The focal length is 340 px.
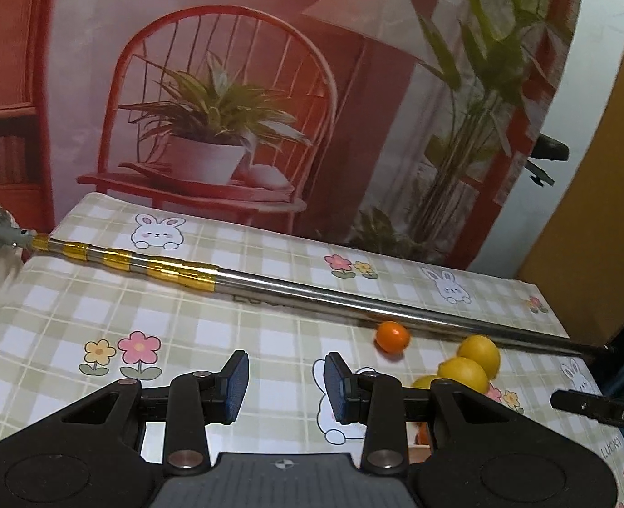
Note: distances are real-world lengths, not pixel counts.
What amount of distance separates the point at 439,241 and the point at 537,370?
1.423ft

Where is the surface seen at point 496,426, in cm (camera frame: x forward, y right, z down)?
(6.4, 4.4, 3.9)

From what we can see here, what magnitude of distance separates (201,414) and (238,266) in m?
0.355

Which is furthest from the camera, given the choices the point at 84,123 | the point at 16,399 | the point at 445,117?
the point at 445,117

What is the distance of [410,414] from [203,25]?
0.590 meters

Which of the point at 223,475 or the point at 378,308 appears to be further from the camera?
the point at 378,308

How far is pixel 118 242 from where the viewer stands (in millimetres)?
392

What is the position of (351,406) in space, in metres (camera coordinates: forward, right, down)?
(0.100, 0.013, 0.048)

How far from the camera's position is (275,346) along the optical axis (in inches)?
13.42

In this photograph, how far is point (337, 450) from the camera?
0.265 metres

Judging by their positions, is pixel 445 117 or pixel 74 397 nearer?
pixel 74 397

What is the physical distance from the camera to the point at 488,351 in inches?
14.09

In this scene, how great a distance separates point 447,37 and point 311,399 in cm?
64.5

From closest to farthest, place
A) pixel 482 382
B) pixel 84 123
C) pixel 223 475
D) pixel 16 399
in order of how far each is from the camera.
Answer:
1. pixel 223 475
2. pixel 16 399
3. pixel 482 382
4. pixel 84 123

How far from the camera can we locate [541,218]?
108.9cm

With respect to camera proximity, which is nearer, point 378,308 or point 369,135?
point 378,308

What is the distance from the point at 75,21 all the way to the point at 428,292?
0.749m

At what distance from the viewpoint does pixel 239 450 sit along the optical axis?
23.4 cm

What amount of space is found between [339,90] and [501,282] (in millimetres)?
491

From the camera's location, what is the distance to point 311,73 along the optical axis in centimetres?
53.8

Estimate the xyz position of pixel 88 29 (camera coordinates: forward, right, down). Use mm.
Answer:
(392, -363, -393)

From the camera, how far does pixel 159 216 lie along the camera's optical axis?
1.547 ft

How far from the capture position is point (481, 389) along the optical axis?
0.316m
